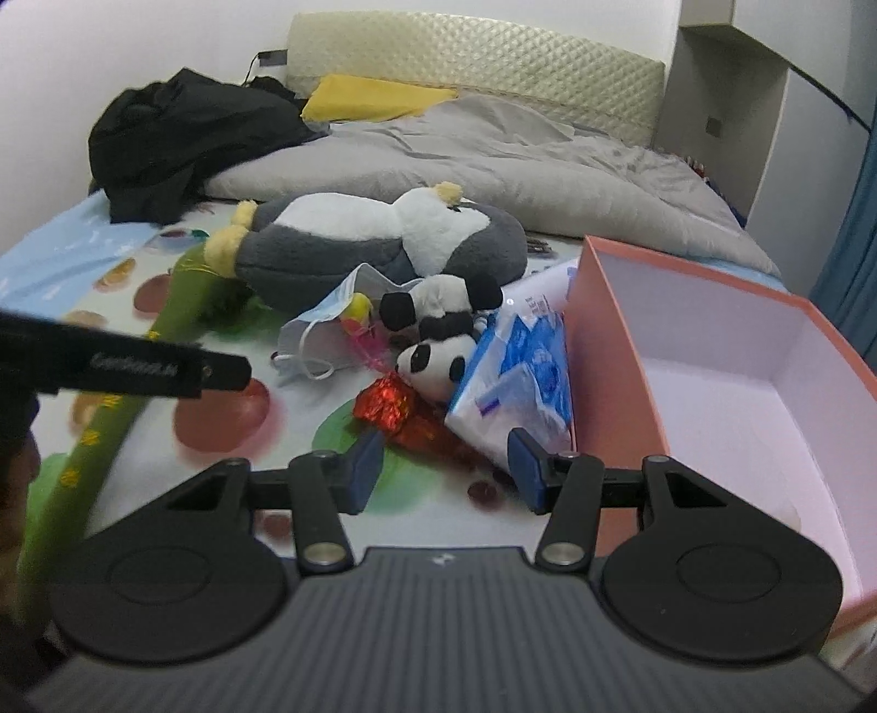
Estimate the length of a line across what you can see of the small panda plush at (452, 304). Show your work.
Physical size ≈ 10.0 cm
Endpoints: (381, 319), (502, 294)
Apparent size = √((502 − 381)² + (319 − 294)²) = 124 px
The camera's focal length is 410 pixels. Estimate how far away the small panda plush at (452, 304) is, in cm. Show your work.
Depth = focal length × physical size ÷ apparent size = 410 × 10.0 ÷ 124 = 33.1 cm
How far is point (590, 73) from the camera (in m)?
1.503
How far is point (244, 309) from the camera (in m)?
0.392
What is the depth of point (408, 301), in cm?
32.6
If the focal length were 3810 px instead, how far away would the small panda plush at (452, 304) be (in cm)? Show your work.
Depth = focal length × physical size ÷ apparent size = 3810 × 10.0 ÷ 124 = 307.3 cm
